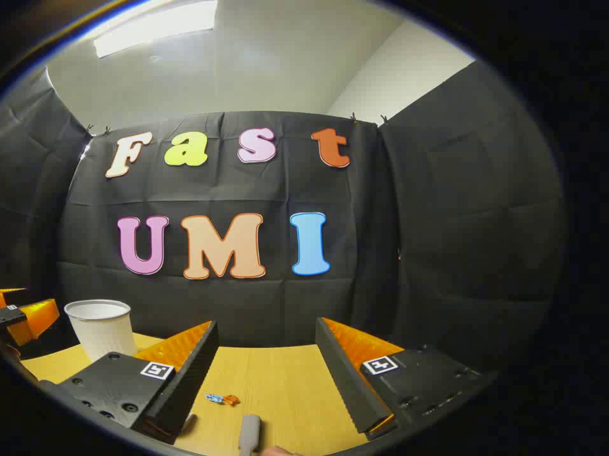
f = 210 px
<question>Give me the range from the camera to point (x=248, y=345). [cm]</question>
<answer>55.0cm or so.</answer>
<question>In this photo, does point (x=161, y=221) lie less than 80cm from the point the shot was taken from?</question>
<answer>Yep.</answer>
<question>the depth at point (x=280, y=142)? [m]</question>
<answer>About 0.672m from the camera.</answer>
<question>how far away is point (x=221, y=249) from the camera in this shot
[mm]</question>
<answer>It's 571mm away.</answer>
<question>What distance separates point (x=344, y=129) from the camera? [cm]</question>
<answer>75.3cm from the camera.</answer>
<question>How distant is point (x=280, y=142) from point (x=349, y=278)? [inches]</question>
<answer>23.3in or so.</answer>
